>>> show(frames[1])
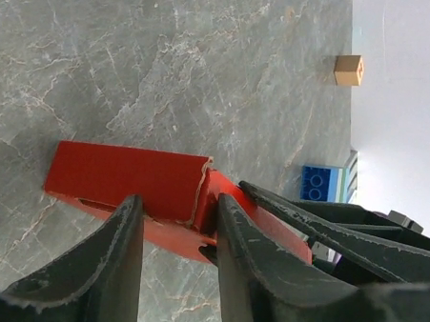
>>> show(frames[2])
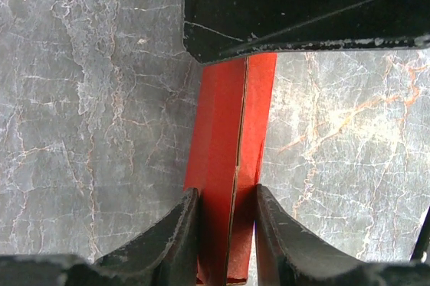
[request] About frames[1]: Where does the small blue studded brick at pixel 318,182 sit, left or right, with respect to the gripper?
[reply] right
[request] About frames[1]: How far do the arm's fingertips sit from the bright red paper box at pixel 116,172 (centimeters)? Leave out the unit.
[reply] 3.0
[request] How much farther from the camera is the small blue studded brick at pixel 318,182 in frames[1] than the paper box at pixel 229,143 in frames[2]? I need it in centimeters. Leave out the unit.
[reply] 35.9
